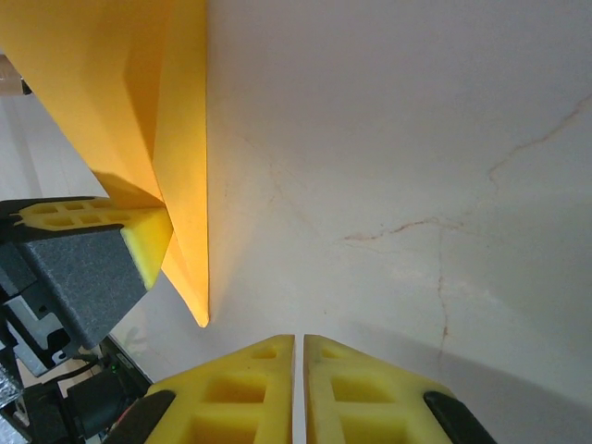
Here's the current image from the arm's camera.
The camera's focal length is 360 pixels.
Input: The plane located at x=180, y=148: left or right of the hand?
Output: left
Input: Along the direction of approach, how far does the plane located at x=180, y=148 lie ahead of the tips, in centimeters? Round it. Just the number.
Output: 10
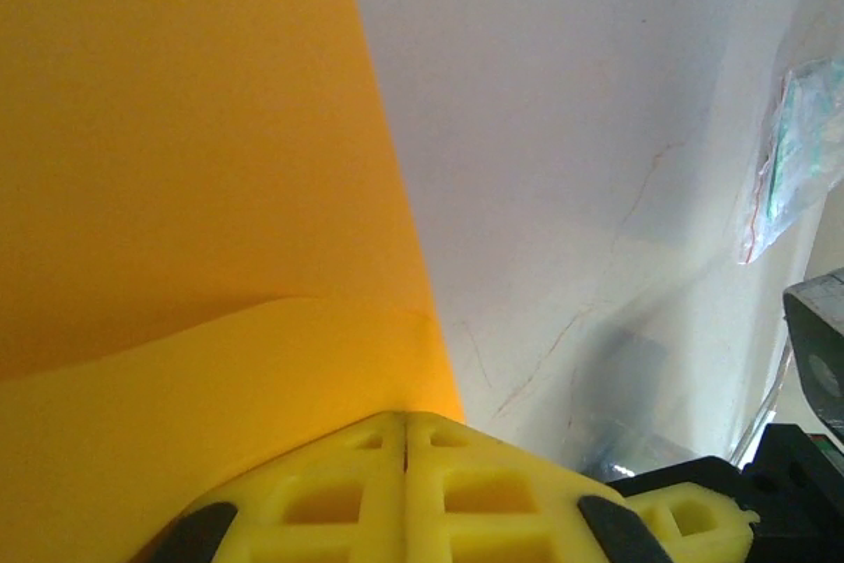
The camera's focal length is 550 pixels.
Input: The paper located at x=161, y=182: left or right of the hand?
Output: left
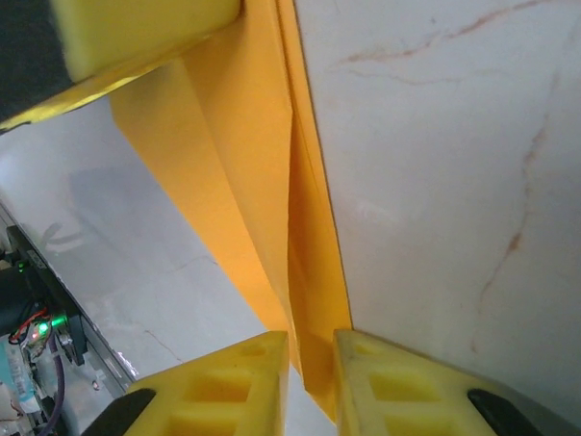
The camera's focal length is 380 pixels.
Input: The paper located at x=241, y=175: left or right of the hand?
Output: left
